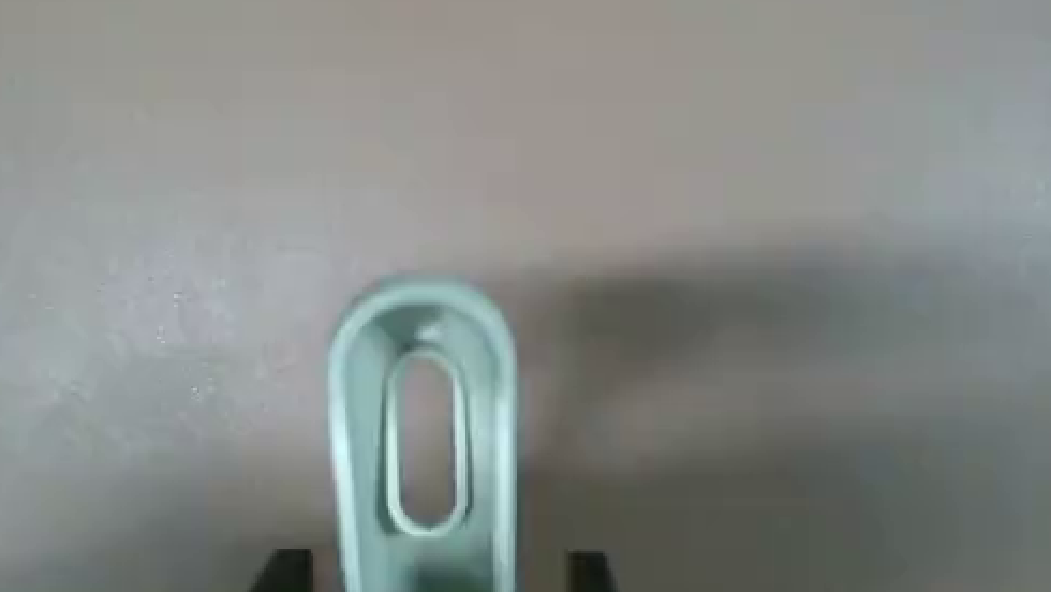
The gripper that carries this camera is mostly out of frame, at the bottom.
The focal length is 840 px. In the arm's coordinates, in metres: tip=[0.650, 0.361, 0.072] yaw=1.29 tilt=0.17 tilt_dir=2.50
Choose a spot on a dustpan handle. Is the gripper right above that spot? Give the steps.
Dustpan handle: pixel (423, 479)
Spot straight below the gripper: (442, 590)
Error right in the image ≈ -0.006 m
Error up in the image ≈ 0.011 m
Image right, in the arm's axes = (cos(yaw), sin(yaw)) = (cos(1.29), sin(1.29)) = (0.277, 0.961)
Image up, in the arm's axes = (-sin(yaw), cos(yaw)) = (-0.961, 0.277)
Move = error right * image right + error up * image up = -0.006 * (0.277, 0.961) + 0.011 * (-0.961, 0.277) = (-0.012, -0.003) m
New position = tip + move = (0.650, 0.361) + (-0.012, -0.003) = (0.638, 0.358) m
Length of the move = sqrt((-0.012)^2 + (-0.003)^2) = 0.012 m
Lined up (within 0.02 m)? 0.012 < 0.02, so yes
